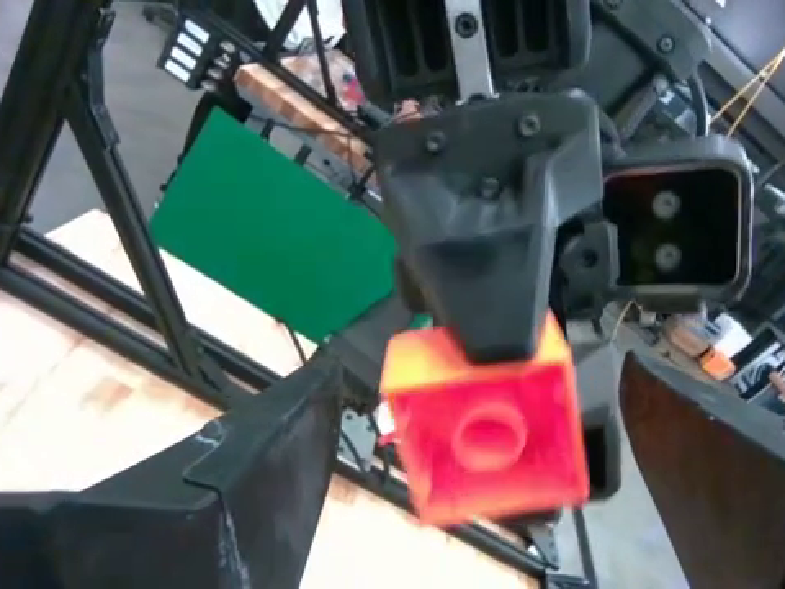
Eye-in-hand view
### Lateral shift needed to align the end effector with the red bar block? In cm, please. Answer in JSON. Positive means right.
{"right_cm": -0.3}

